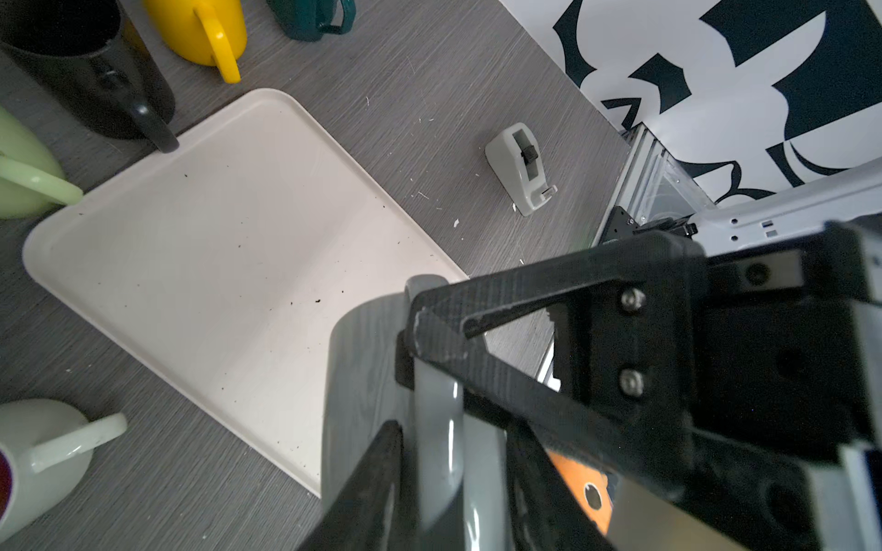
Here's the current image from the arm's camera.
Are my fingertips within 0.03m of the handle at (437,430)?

yes

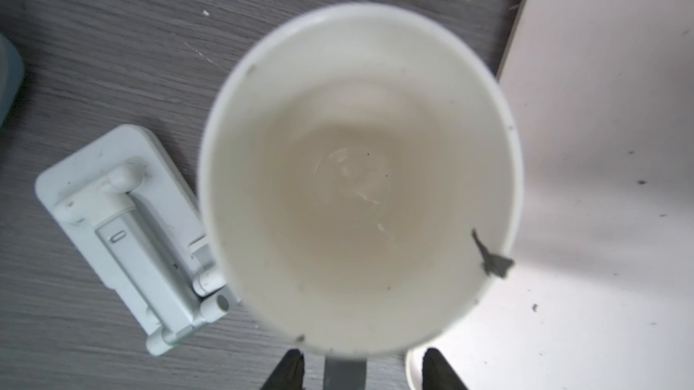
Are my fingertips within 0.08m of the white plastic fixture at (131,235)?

no

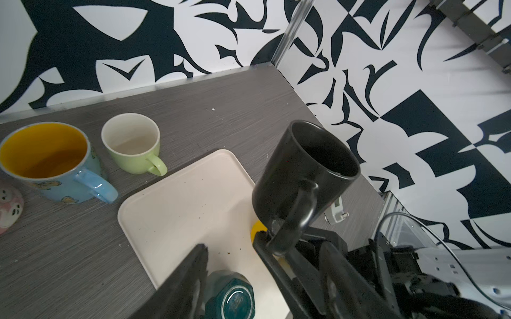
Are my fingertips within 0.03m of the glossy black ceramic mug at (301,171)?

no

